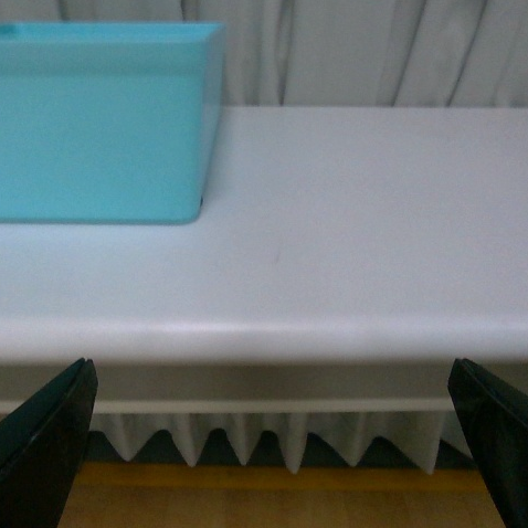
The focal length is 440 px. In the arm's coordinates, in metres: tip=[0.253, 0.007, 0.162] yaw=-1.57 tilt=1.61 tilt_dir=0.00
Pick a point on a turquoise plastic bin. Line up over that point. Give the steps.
Turquoise plastic bin: pixel (55, 103)
Spot straight below the gripper: below the picture
Error right in the picture ≈ -0.108 m
Error up in the picture ≈ 0.193 m
Picture right, in the arm's axes = (cos(yaw), sin(yaw)) = (cos(-1.57), sin(-1.57)) = (0.001, -1.000)
Picture up, in the arm's axes = (-sin(yaw), cos(yaw)) = (1.000, 0.001)
Move = error right × picture right + error up × picture up = -0.108 × (0.001, -1.000) + 0.193 × (1.000, 0.001) = (0.193, 0.108) m
New position = tip + move = (0.253, 0.007) + (0.193, 0.108) = (0.446, 0.115) m
Distance to move = √(0.193² + 0.108²) = 0.221 m
Lined up already (within 0.02 m)? 0.221 ≥ 0.02, so no
